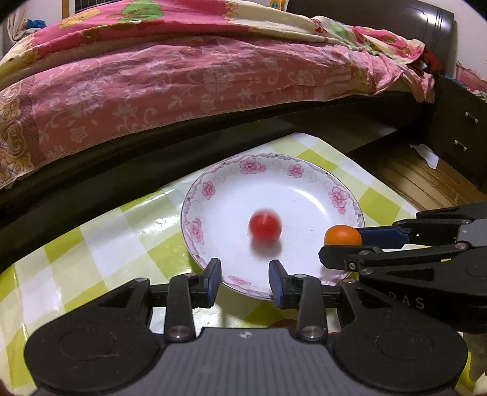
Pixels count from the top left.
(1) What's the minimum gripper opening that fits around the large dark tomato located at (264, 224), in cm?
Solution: 3.0 centimeters
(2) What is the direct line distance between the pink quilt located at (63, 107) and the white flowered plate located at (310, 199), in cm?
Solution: 30.3 centimeters
